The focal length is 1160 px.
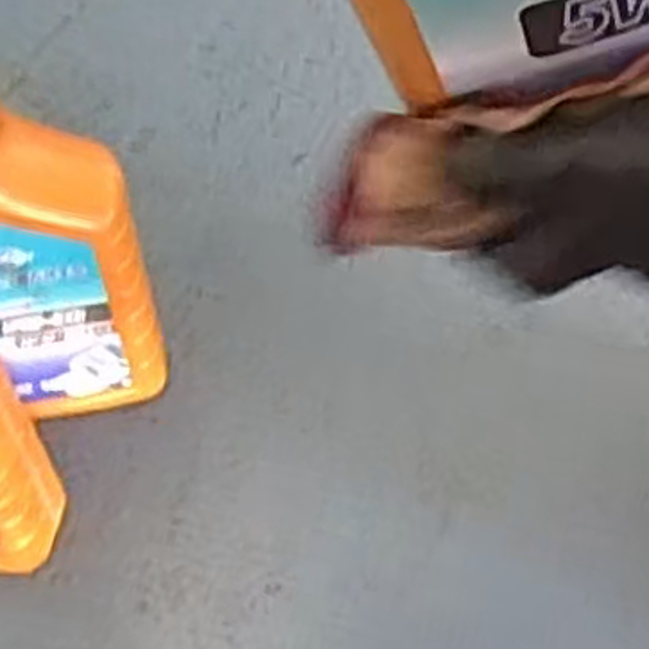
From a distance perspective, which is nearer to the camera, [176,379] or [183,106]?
[176,379]

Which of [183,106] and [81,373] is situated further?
[183,106]

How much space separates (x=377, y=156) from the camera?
34.0 cm

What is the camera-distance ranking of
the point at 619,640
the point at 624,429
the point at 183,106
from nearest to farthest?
the point at 619,640 → the point at 624,429 → the point at 183,106

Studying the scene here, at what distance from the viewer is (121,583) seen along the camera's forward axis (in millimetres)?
644

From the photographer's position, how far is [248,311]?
2.449ft

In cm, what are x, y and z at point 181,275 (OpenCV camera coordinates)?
(-9.3, -3.2, 76.6)

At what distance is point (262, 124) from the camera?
83.0 centimetres

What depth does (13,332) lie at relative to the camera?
25.11 inches

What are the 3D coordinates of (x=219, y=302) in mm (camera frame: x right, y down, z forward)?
(-67, -14, 752)

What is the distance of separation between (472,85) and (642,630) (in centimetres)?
39.7

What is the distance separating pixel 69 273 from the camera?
59.9 cm

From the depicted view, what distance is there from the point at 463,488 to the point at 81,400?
229 mm

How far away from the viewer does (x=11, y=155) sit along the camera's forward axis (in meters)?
0.557

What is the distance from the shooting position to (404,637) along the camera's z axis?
622mm

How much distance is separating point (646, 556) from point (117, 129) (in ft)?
1.524

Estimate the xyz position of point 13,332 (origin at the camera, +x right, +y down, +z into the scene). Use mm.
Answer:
(-168, 4, 638)

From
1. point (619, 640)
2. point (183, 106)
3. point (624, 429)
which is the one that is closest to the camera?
point (619, 640)

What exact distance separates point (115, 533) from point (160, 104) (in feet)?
1.118

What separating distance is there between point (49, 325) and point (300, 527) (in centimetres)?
17.8

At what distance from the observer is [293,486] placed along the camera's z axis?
67.1 centimetres

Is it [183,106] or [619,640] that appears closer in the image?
[619,640]

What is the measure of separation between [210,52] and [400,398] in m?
0.348
